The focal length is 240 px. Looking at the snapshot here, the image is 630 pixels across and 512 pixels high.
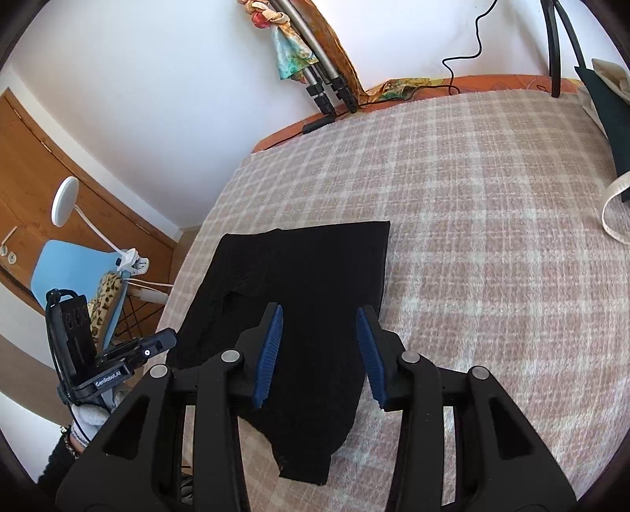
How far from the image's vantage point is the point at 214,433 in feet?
0.132

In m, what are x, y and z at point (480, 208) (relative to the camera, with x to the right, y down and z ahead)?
(0.135, -0.032, 0.164)

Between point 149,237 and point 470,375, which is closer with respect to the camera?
point 470,375

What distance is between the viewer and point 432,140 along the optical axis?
23.5 cm

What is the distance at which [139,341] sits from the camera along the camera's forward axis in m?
0.198

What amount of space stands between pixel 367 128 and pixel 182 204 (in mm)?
1141

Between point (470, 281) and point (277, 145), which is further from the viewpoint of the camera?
point (277, 145)

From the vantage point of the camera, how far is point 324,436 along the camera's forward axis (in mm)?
131

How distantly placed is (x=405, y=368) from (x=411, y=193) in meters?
0.183

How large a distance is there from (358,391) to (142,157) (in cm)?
116.4

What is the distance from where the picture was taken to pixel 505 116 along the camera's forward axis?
0.619 ft

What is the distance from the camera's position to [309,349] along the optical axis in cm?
17.8

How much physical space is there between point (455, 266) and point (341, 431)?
0.462ft

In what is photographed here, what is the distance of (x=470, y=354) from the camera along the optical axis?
11.8cm

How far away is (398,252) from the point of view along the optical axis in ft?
0.621

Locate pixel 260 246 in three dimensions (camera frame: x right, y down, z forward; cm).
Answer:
(-6.5, -0.2, 27.9)

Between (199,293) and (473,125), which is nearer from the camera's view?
(473,125)

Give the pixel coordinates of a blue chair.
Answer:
(75, 271)
